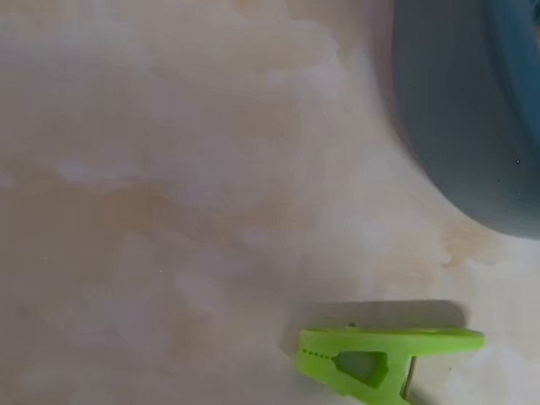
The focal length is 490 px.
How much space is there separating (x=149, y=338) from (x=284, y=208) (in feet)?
0.136

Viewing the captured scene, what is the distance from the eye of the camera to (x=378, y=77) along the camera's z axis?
125 millimetres

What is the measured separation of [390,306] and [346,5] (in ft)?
0.234

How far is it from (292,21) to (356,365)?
79 mm

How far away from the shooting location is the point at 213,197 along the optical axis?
0.384 feet

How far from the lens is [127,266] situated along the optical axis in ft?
0.371

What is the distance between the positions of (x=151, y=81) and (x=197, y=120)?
12 mm

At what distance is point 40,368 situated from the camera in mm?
109

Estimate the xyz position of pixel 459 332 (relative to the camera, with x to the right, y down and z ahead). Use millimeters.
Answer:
(49, 31, 118)

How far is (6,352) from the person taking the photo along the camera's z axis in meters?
0.109

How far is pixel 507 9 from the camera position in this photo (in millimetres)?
60

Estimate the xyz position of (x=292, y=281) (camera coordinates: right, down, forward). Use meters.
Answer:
(0.006, 0.018, 0.119)

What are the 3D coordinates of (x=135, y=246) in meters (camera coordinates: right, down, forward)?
(-0.029, 0.010, 0.114)

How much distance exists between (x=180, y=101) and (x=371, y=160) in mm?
47

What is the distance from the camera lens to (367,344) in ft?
0.367

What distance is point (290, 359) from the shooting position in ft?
0.384

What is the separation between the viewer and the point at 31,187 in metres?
0.111

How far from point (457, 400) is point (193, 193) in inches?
3.38
